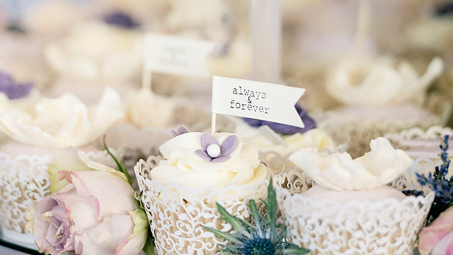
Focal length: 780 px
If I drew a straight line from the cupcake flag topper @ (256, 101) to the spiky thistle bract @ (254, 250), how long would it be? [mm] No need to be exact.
79 millimeters.
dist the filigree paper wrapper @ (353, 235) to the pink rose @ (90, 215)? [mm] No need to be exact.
136 millimeters.
